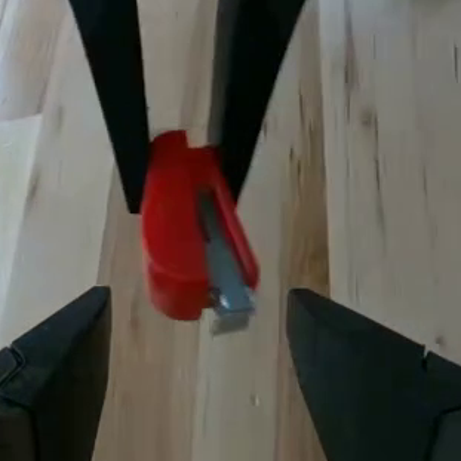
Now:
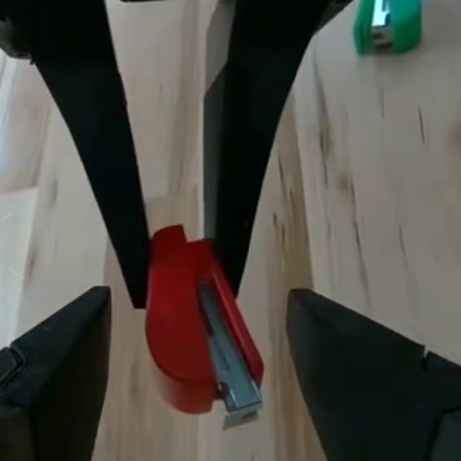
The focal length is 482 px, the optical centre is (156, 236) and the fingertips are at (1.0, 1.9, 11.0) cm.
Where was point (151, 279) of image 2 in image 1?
[149, 183]
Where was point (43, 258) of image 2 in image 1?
[46, 186]
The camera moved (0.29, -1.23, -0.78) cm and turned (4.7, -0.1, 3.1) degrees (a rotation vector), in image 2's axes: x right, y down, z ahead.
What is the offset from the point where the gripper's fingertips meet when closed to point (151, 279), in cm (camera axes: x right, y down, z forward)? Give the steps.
In image 1: (149, 183)
Lens distortion: small
Corrected for the turn = (149, 183) rotated by (-4.7, 0.1, -3.1) degrees = (148, 223)
Parallax in y = 223 - 279 = -56 px
Pixels from centre = 223 - 236 = -13 px
Depth = (focal length * move down - pixels from centre * move ahead) / parallax = (482 * (-1.23) - (-13) * (-0.78)) / (-56) = (-592.86 - 10.14) / (-56) = -603 / (-56) = 10.8 cm
Right of the camera = (x - centre x) * depth / focal length = (151 - 156) * 10.8 / 482 = -0.1 cm
Down from the camera = (y - centre y) * depth / focal length = (279 - 236) * 10.8 / 482 = 1.0 cm
From the fingertips = (right, down, depth) - fingertips = (-0.1, 1.0, 10.8) - (1.0, 1.9, 11.0) = (-1.1, -0.9, -0.2) cm
Between the fingers? yes
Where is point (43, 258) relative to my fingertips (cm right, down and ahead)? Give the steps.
In image 1: (46, 186)
Lens distortion: small
Corrected for the turn = (46, 186) rotated by (-4.7, 0.1, -3.1) degrees = (46, 232)
Parallax in y = 232 - 258 = -26 px
Pixels from centre = 232 - 236 = -4 px
Depth = (focal length * move down - pixels from centre * move ahead) / parallax = (482 * (-1.23) - (-4) * (-0.78)) / (-26) = (-592.86 - 3.12) / (-26) = -595.98 / (-26) = 22.9 cm
Right of the camera = (x - centre x) * depth / focal length = (43 - 156) * 22.9 / 482 = -5.4 cm
Down from the camera = (y - centre y) * depth / focal length = (258 - 236) * 22.9 / 482 = 1.0 cm
From the fingertips = (right, down, depth) - fingertips = (-5.4, 1.0, 22.9) - (1.0, 1.9, 11.0) = (-6.4, -0.9, 11.9) cm
Between the fingers? no
